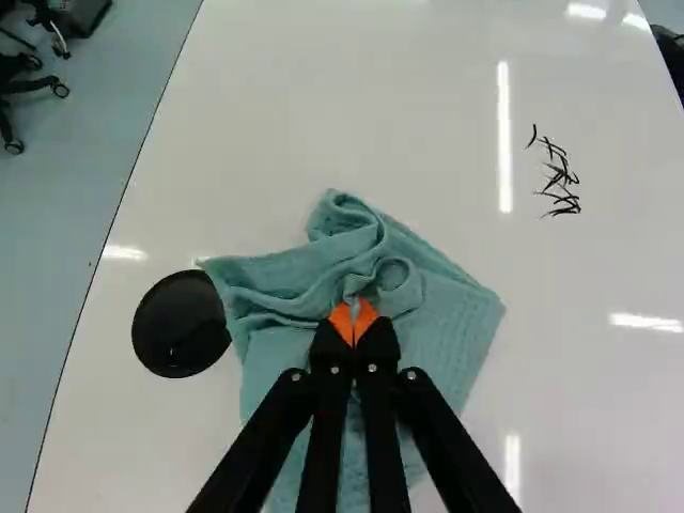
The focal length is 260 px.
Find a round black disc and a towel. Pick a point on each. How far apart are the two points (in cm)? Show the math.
Round black disc: at (181, 323), depth ≈ 21.4 cm
Towel: at (439, 321), depth ≈ 20.1 cm
Difference across the image ≈ 21.3 cm
Depth difference = 21.4 - 20.1 = 1.3 cm
Straight-line distance = √(difference across the image² + depth difference²) = √(21.3² + 1.3²) = 21.3 cm
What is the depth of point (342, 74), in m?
0.285
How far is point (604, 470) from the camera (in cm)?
18.3
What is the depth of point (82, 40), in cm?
139.7
